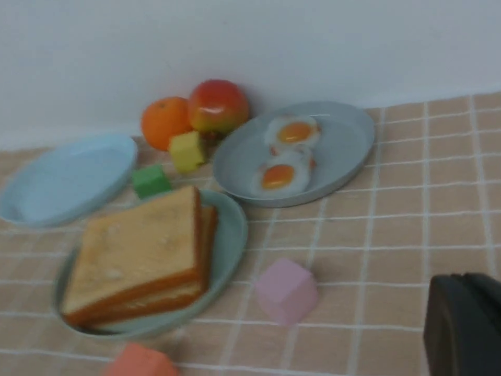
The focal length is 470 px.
Vertical direction in the photo, the lilac block at pixel (x=286, y=287) to the plate at pixel (x=344, y=146): up.
the lilac block at pixel (x=286, y=287) is the destination; in depth from the camera, the plate at pixel (x=344, y=146) goes closer
Centring the plate at pixel (x=344, y=146) horizontally in the photo means moving it to the left.
